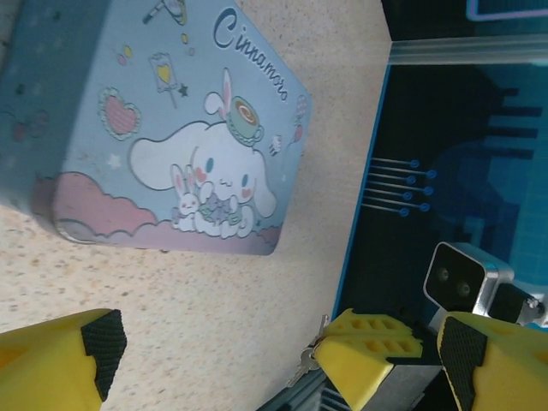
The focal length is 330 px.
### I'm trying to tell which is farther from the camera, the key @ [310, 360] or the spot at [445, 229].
That's the spot at [445, 229].

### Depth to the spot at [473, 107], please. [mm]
The camera is 704 millimeters from the spot at [473, 107].

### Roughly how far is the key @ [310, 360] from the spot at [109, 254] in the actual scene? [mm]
It comes to 144 millimeters.

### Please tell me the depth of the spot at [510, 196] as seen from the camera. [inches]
Close to 25.6 inches.

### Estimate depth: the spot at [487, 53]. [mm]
I'd say 688 millimeters.

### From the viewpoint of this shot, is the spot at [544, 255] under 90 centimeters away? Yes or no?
Yes

